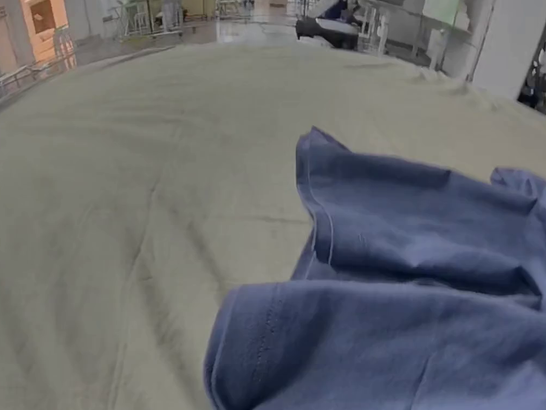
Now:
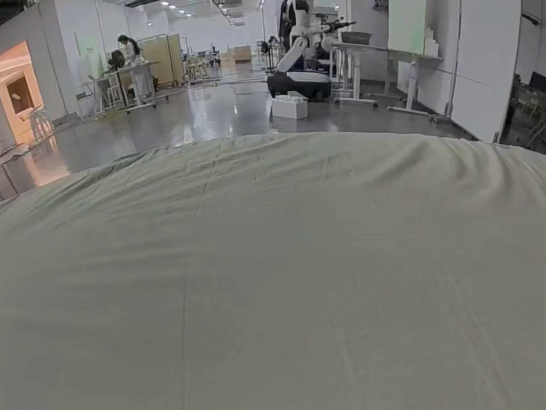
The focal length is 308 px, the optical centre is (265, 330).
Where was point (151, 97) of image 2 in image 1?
[178, 26]
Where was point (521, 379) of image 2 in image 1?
[417, 135]
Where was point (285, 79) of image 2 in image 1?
[313, 25]
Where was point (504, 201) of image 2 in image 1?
[453, 97]
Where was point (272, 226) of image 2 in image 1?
[269, 71]
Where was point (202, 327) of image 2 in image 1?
[215, 93]
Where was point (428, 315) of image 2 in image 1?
[356, 104]
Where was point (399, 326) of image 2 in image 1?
[335, 103]
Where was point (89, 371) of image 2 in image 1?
[139, 107]
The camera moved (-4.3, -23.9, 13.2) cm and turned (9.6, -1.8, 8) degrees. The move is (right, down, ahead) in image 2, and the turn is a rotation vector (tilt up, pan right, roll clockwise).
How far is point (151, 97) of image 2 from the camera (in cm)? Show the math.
Match in image 1: (178, 26)
Lens distortion: too large to triangulate
Depth by eye ≈ 396.4 cm
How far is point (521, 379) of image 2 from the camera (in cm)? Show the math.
Match in image 1: (417, 135)
Lens distortion: too large to triangulate
Depth by eye ≈ 18.6 cm
